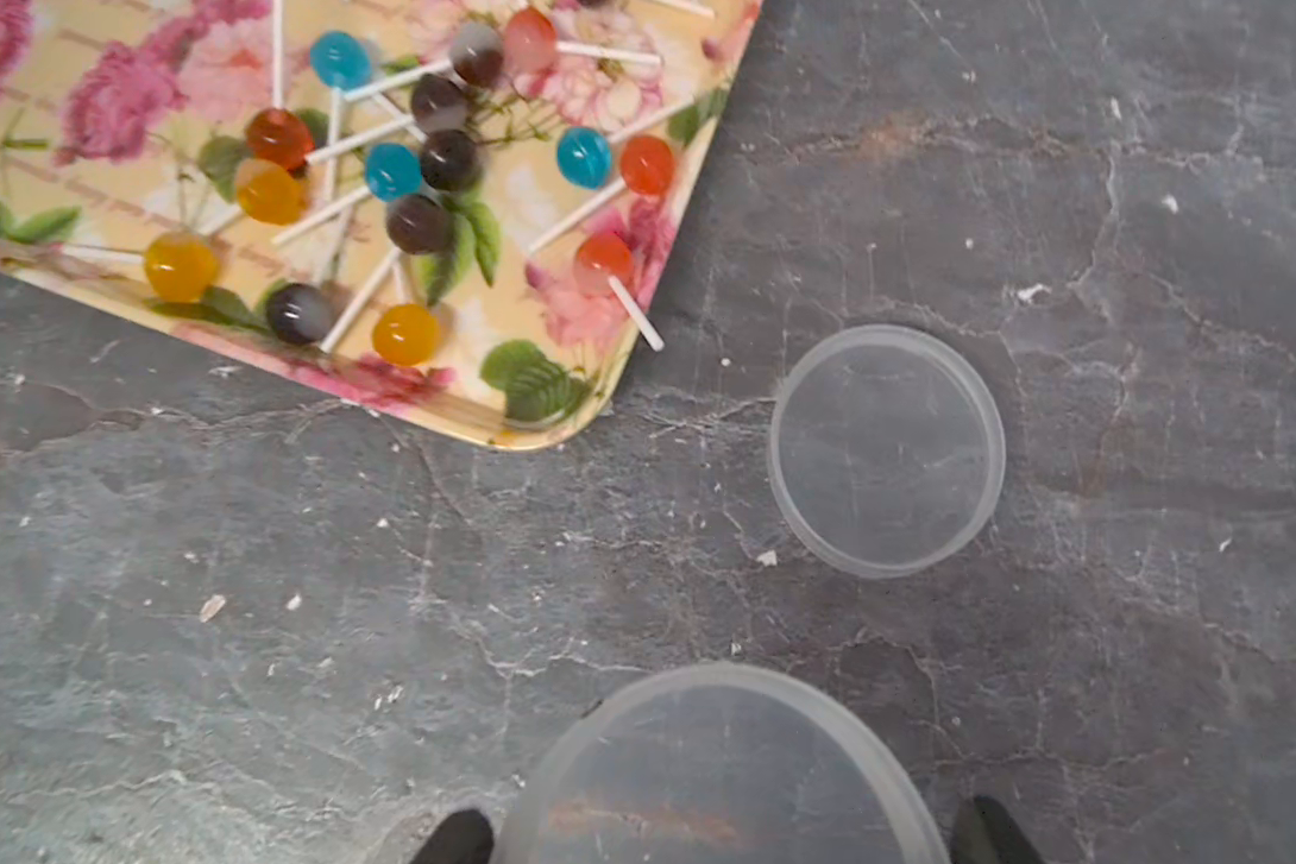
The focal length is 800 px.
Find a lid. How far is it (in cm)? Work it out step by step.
Pixel: (884, 429)
Edge pixels: (829, 339), (939, 560)
Apparent size = sqrt((939 - 829)^2 + (560 - 339)^2) = 247 px
Real size: about 5.6 cm
Distance = focal length * real size / apparent size = 800 * 5.6 / 247 = 18.1 cm
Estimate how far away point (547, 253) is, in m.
0.207
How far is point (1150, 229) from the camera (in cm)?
21.4
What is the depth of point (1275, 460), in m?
0.197
